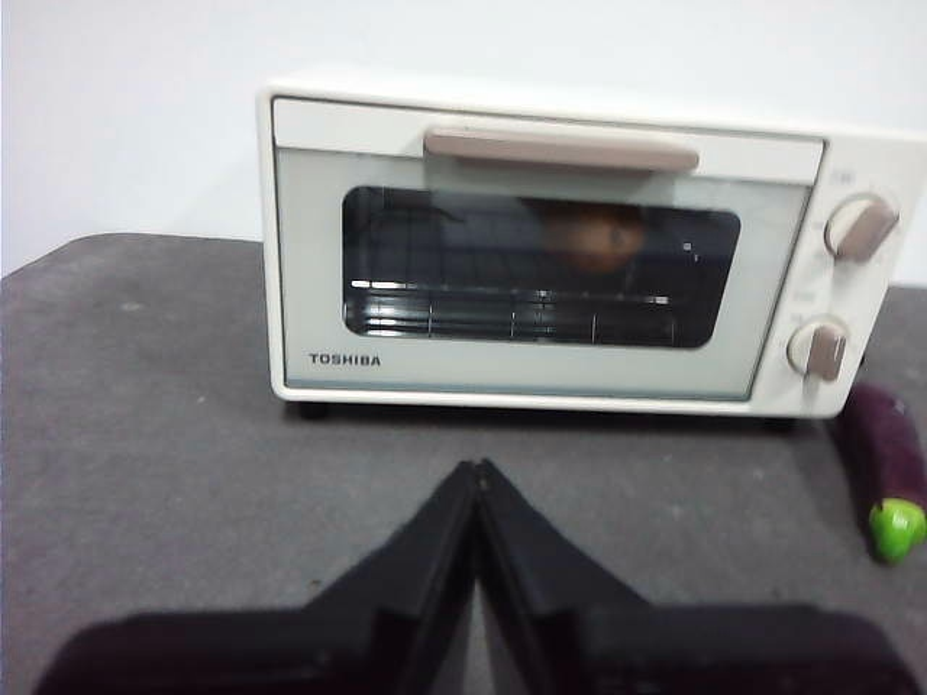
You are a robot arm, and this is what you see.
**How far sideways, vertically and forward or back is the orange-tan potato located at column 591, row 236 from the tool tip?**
0.064 metres to the right, 0.001 metres up, 0.260 metres forward

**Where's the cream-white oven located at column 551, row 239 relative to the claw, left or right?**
right

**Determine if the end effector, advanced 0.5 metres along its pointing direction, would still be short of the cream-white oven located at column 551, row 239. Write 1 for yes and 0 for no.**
0

